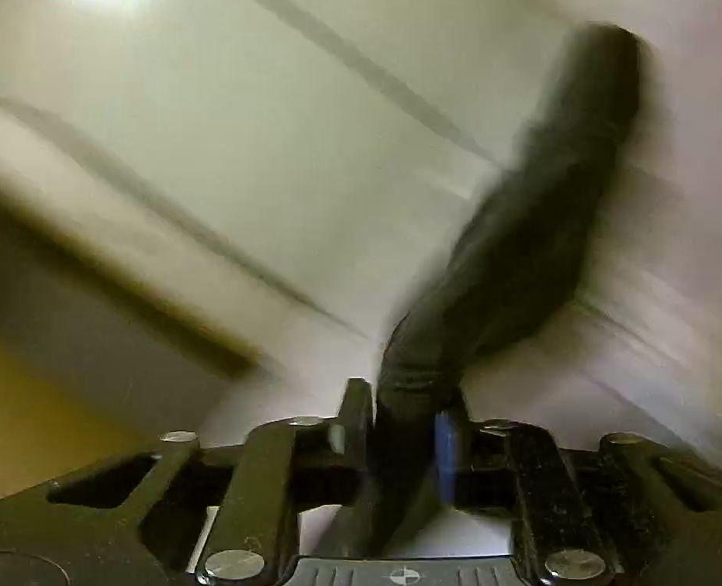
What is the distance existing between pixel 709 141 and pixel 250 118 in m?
1.836

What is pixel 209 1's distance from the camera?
1951mm

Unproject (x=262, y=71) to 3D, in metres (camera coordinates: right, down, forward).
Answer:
(-0.389, -0.843, 2.082)

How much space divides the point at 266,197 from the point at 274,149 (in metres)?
0.200

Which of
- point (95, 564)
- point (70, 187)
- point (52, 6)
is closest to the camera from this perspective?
point (95, 564)

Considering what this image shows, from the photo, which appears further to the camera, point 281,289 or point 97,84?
point 281,289

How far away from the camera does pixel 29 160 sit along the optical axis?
7.002ft

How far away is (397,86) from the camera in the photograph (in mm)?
2145

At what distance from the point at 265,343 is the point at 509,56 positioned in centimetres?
161.6

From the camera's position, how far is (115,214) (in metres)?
2.261

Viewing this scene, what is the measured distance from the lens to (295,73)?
2.094m

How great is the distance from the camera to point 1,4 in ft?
6.047

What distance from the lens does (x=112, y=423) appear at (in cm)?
270.3

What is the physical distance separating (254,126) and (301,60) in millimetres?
314

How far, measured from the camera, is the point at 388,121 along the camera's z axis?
7.237 feet

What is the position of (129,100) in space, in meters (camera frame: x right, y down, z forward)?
(-0.936, -0.750, 2.080)

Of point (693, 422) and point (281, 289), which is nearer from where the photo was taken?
point (693, 422)

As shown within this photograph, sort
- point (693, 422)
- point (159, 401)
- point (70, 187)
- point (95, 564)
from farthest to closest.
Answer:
point (159, 401), point (70, 187), point (693, 422), point (95, 564)

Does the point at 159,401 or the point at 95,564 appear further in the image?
the point at 159,401

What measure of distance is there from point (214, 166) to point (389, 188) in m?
0.718

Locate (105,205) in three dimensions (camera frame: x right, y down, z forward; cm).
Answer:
(-108.1, -35.1, 224.2)

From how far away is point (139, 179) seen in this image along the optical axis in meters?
2.211

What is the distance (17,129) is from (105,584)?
2581 millimetres
